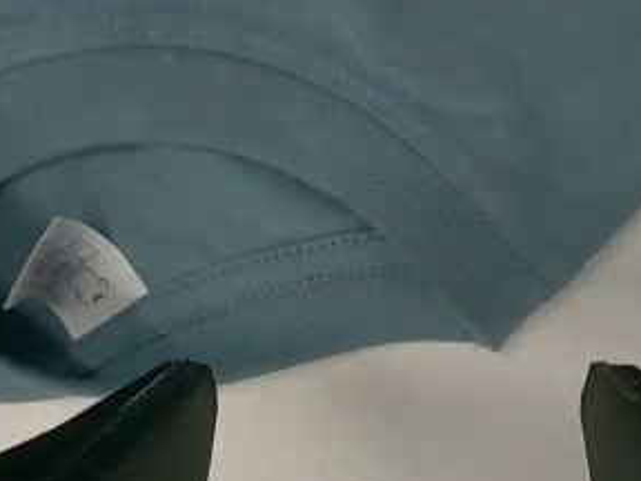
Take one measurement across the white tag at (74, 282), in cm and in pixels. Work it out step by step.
True span ≈ 2.5 cm
Endpoints: (30, 258), (124, 310)
Span in pixels = √((124 - 30)² + (310 - 258)²) = 107 px
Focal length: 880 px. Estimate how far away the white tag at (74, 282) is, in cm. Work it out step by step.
Depth = focal length · true span / span in pixels = 880 · 2.5 / 107 = 20.6 cm
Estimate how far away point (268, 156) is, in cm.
19.8
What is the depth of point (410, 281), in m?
0.206
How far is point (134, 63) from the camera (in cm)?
19.4
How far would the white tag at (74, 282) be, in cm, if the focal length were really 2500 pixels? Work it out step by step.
Depth = focal length · true span / span in pixels = 2500 · 2.5 / 107 = 58.4 cm
